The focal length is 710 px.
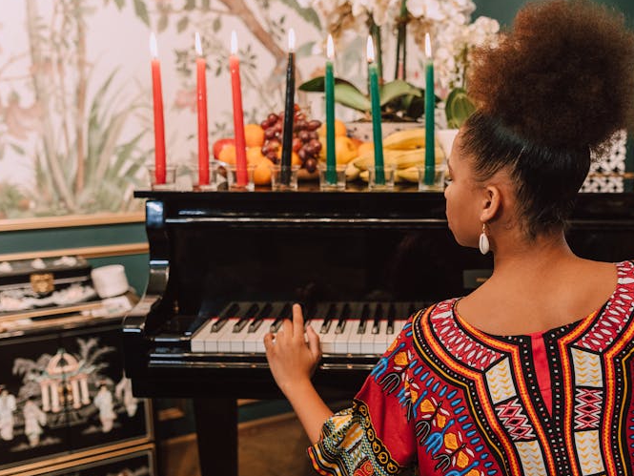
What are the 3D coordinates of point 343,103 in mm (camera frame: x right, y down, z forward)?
(78, -379, 2028)

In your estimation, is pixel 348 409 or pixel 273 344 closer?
pixel 348 409

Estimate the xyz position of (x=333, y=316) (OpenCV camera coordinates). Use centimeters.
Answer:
(4, 18, 161)

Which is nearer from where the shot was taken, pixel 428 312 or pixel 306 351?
pixel 428 312

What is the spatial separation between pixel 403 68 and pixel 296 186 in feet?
1.83

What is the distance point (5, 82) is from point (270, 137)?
3.62 ft

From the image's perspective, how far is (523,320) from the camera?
2.93 ft

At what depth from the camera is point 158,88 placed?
67.0 inches

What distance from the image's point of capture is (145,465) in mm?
2393

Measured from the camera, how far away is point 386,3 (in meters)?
1.97

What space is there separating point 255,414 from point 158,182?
1579 mm

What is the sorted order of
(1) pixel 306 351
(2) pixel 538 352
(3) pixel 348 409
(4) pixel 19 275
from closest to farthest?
(2) pixel 538 352 → (3) pixel 348 409 → (1) pixel 306 351 → (4) pixel 19 275

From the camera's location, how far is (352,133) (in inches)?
81.4

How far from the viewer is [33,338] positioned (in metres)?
2.22

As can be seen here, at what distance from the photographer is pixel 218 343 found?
1.50 meters

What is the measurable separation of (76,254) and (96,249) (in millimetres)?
70

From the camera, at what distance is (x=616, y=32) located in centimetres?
93

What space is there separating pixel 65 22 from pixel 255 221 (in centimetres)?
136

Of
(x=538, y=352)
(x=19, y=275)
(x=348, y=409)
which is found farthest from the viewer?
(x=19, y=275)

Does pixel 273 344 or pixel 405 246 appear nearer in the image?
pixel 273 344

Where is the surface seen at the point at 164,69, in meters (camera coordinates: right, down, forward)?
(-0.56, -0.62, 2.72)

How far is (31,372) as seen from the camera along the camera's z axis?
87.7 inches

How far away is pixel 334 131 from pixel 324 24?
1421mm
